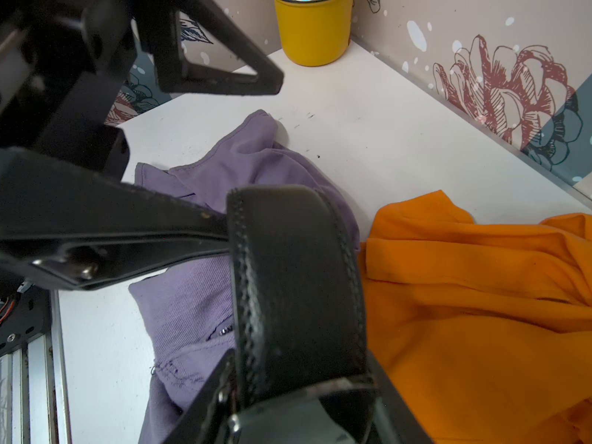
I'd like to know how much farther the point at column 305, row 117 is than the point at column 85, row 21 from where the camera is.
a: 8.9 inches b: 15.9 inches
b
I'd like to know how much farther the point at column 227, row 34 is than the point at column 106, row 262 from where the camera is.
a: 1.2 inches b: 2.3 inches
a
